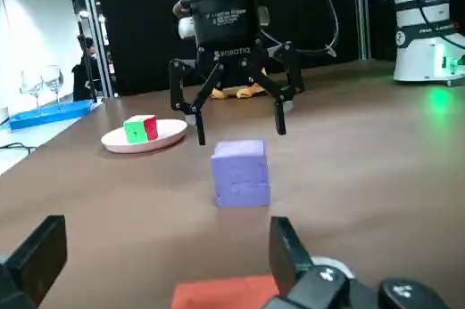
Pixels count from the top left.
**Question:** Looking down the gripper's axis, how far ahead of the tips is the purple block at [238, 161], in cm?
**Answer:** 22.6 centimetres.

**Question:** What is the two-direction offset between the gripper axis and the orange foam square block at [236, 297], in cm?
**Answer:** The in-plane displacement from the gripper axis to the orange foam square block at [236, 297] amounts to 3.3 centimetres to the right and 5.0 centimetres down.

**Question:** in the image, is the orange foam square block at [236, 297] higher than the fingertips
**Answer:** No.

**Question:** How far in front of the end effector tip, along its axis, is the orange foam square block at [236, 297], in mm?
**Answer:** The orange foam square block at [236, 297] is 17 millimetres ahead.

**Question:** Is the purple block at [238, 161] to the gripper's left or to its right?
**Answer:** Right!

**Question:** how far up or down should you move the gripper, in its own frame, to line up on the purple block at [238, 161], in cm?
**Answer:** For the arm to point straight at the purple block at [238, 161], its up/down shift in gripper coordinates is 3.6 centimetres down.

